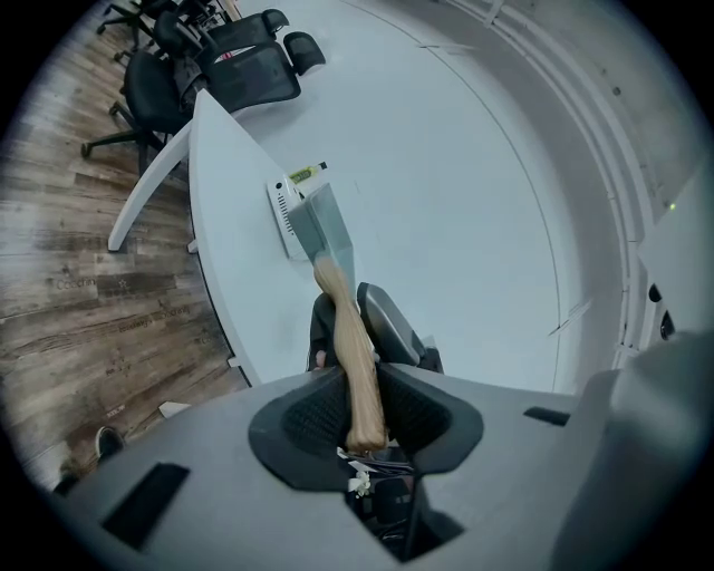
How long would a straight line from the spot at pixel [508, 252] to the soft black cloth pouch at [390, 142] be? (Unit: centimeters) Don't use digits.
soft black cloth pouch not visible
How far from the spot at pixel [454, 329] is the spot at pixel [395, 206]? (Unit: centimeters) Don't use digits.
sixty-nine centimetres
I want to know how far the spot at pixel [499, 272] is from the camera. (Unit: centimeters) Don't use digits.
seventy-five centimetres
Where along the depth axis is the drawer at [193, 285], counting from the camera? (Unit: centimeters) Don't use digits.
not in frame
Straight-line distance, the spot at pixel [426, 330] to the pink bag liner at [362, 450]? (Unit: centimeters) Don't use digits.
not found
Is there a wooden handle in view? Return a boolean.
true
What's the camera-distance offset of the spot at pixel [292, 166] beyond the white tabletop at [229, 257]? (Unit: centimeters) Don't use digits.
fifty-two centimetres
